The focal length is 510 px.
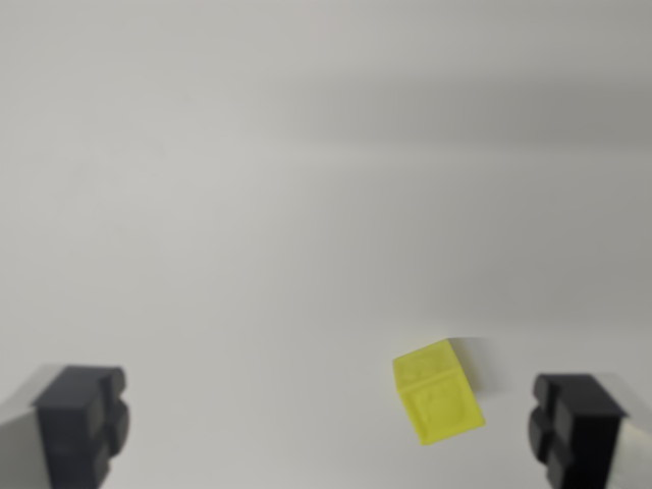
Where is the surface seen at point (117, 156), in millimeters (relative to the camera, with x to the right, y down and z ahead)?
(-176, -73, 423)

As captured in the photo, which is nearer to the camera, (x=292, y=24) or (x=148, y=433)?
(x=292, y=24)

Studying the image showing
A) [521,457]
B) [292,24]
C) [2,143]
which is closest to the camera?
[292,24]

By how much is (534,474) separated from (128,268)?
40.9cm

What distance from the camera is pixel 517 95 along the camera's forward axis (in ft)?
1.319

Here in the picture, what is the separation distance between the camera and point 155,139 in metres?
0.419

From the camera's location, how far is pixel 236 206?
0.429 m

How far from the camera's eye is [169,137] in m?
0.418

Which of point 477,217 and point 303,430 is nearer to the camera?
point 477,217

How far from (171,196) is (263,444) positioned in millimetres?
241

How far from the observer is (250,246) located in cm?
43.7

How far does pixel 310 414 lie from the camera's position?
471mm

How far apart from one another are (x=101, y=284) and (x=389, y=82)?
0.297m

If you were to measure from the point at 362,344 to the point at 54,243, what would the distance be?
0.277m

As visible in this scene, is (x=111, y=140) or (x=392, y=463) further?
(x=392, y=463)

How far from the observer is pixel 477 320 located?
44.5 centimetres

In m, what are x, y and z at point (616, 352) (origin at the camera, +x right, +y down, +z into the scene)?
(0.244, 0.092, 0.448)

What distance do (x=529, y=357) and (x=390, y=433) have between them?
14.1cm

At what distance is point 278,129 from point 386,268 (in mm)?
145

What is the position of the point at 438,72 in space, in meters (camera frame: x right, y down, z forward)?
(0.081, -0.134, 0.400)

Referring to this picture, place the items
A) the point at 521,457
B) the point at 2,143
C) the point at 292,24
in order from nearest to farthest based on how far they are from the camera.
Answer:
the point at 292,24 < the point at 2,143 < the point at 521,457

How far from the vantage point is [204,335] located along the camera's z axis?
457 millimetres

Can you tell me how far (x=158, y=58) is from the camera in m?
0.404
